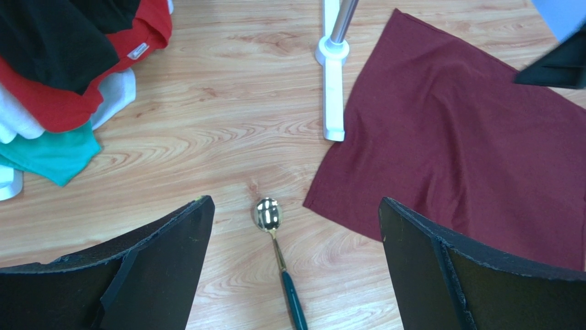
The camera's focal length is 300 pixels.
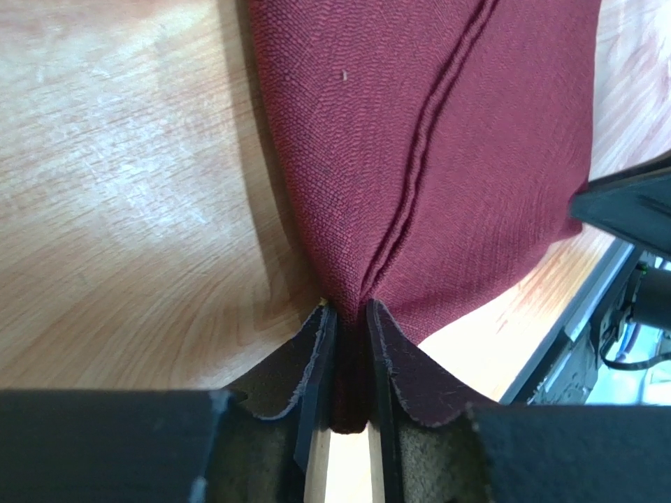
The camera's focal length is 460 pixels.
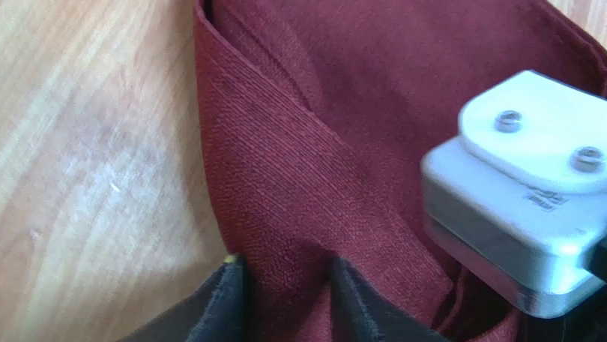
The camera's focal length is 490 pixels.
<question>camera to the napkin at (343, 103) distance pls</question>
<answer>The estimated depth of the napkin at (343, 103) from the camera is 178 mm.</answer>
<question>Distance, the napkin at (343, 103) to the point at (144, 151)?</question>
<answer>Between the napkin at (343, 103) and the point at (144, 151), the distance is 74 mm.</answer>
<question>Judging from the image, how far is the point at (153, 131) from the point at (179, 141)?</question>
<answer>The real-world distance between the point at (153, 131) and the point at (179, 141) is approximately 8 mm.</answer>
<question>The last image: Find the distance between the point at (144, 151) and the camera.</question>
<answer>The point at (144, 151) is at a depth of 140 mm.</answer>
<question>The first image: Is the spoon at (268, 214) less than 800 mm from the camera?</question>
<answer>yes</answer>
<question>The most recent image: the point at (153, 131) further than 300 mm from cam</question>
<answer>no</answer>
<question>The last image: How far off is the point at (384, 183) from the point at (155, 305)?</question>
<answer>From the point at (155, 305) to the point at (384, 183) it is 91 mm.</answer>
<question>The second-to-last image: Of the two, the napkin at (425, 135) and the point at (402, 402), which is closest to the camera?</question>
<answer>Of the napkin at (425, 135) and the point at (402, 402), the camera is closer to the point at (402, 402).</answer>
